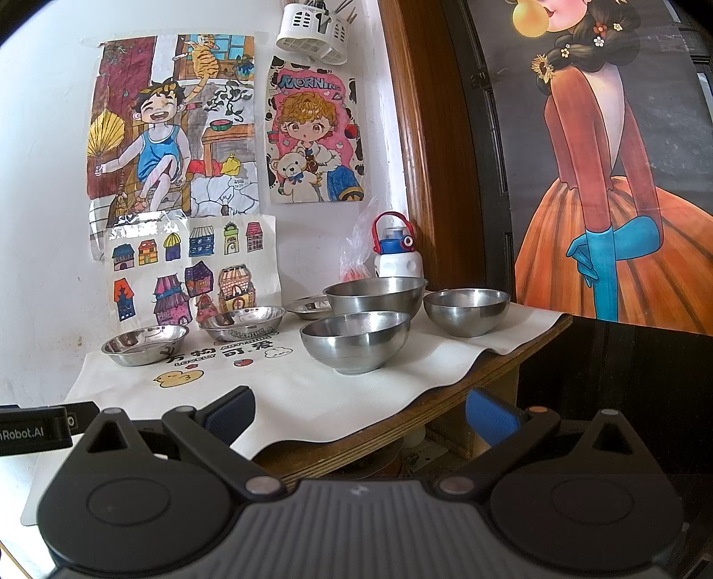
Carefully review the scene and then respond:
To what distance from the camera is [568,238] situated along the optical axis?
693mm

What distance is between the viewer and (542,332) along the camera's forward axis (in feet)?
1.38

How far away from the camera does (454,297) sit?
49.5cm

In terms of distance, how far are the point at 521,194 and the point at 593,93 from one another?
359mm

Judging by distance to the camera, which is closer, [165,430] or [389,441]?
[165,430]

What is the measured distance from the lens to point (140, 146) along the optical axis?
48.8cm

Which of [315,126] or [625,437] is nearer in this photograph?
[625,437]

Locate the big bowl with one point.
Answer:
(374,295)

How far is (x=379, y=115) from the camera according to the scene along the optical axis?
0.81m

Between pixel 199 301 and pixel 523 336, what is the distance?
1.941 ft

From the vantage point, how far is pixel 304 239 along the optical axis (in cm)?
74.1

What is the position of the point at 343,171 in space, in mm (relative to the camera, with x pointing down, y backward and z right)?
(-346, -774, -44)

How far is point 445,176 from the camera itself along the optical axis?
787 millimetres

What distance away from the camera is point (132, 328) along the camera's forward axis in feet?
1.78

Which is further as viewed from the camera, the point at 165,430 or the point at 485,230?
the point at 485,230

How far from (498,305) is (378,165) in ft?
1.93

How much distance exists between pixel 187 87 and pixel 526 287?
38.51 inches

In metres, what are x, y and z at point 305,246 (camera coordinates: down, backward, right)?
(-0.145, -0.745, -0.129)
